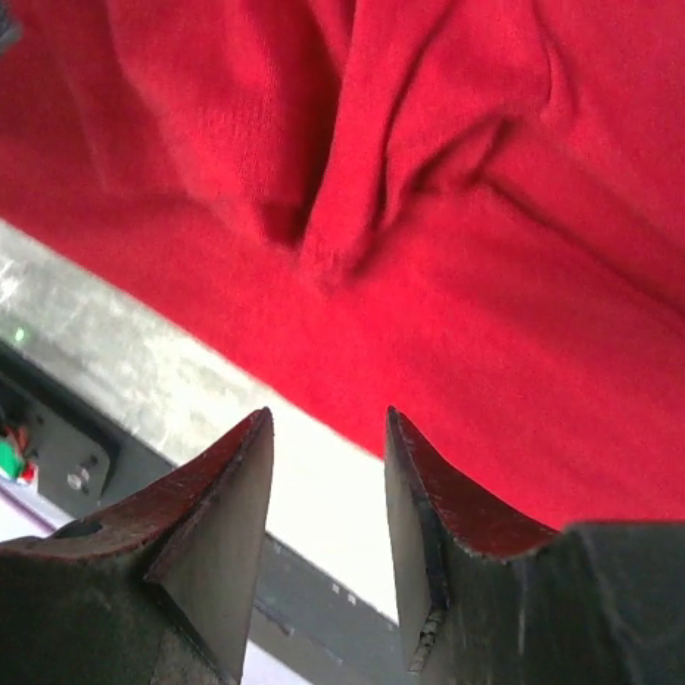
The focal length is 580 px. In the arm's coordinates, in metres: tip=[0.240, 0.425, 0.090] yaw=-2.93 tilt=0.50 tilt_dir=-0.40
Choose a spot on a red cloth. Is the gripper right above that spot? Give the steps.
Red cloth: at (507, 220)
Where the gripper would land: (414, 302)
Gap right in the picture ≈ 0.027 m
Gap up in the picture ≈ 0.034 m
Picture right, in the arm's axes = (cos(yaw), sin(yaw)) = (cos(-2.93), sin(-2.93)) = (-0.978, -0.210)
Picture up, in the arm's axes = (-sin(yaw), cos(yaw)) = (0.210, -0.978)
Move = gap right × picture right + gap up × picture up = 0.027 × (-0.978, -0.210) + 0.034 × (0.210, -0.978) = (-0.019, -0.039) m
Goal = tip + move = (0.240, 0.425) + (-0.019, -0.039) = (0.221, 0.386) m
Distance to move = √((-0.019)² + (-0.039)²) = 0.043 m
Lined up (within 0.02 m)? 0.043 ≥ 0.02, so no
